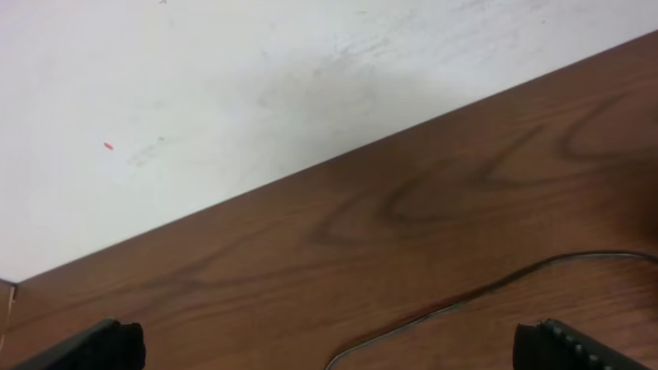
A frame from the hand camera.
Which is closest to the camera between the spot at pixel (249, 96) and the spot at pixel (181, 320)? The spot at pixel (249, 96).
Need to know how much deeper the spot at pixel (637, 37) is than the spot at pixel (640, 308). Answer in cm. About 12.6 cm.
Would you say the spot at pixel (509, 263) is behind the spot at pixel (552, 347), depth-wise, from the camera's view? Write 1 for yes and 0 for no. 1
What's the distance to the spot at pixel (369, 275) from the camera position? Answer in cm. About 45.1 cm.
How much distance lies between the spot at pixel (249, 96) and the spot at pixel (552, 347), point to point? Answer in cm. About 39.9 cm.
